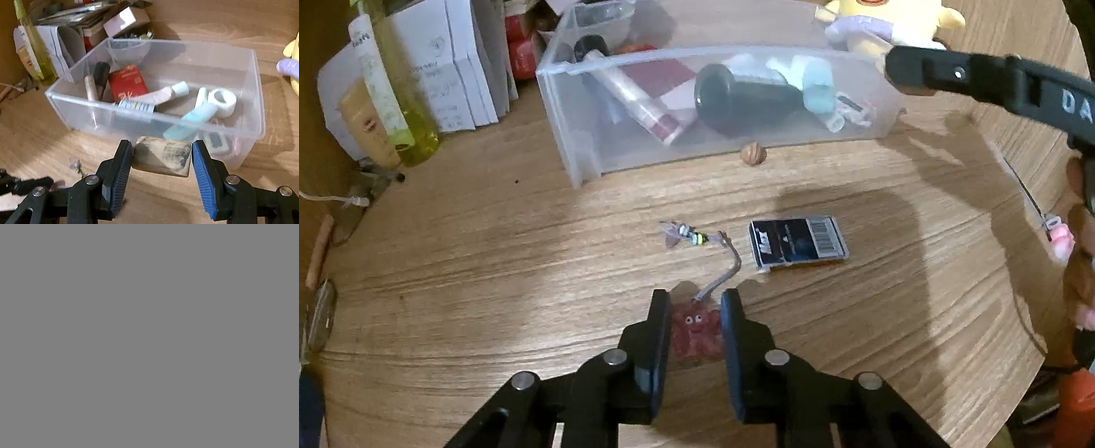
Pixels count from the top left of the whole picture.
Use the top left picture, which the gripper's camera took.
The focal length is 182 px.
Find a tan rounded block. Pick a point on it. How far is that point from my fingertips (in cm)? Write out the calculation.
Where the fingertips would meet: pixel (161, 150), depth ≈ 12.9 cm
Tan rounded block: pixel (162, 156), depth ≈ 11.7 cm
Ahead = object depth - fingertip depth = 11.7 - 12.9 = -1.2 cm
Right of the fingertips ≈ 0.0 cm
Down from the fingertips ≈ 0.0 cm
Total distance = sqrt(ahead^2 + right^2 + down^2) = sqrt((-1.2)^2 + 0.0^2 + 0.0^2) = 1.2 cm
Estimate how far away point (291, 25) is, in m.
0.269
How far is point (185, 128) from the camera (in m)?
0.160
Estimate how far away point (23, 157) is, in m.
0.224
